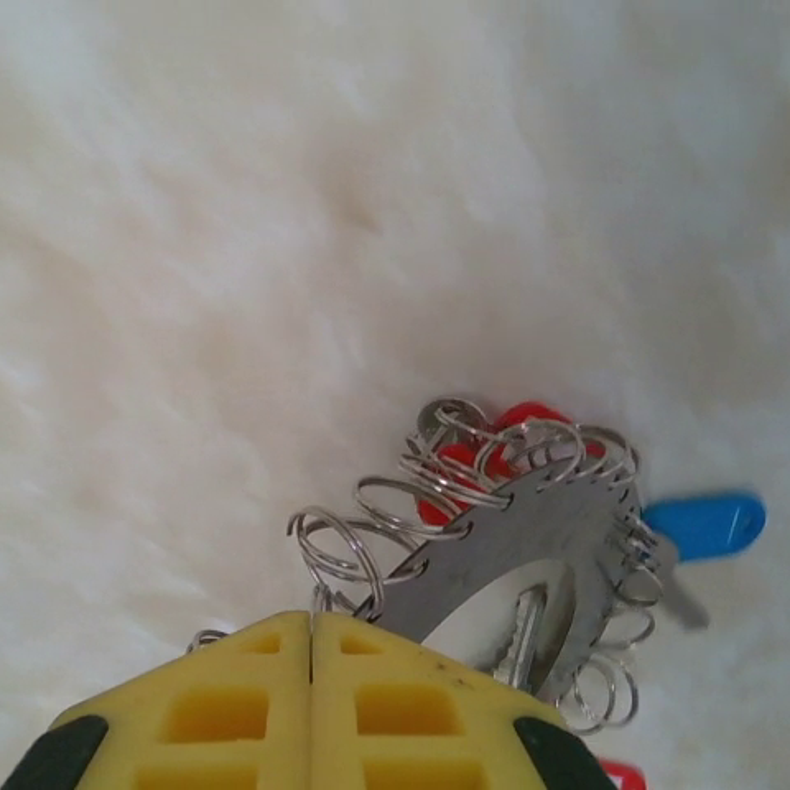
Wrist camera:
In reality, the blue tag is two centimetres wide.
The distance from the camera to the pale worktop comes out to fifteen centimetres.
In camera coordinates, the blue tag has a depth of twenty centimetres.
The pale worktop located at (112, 247) lies at a distance from the blue tag located at (705, 524) of about nineteen centimetres.
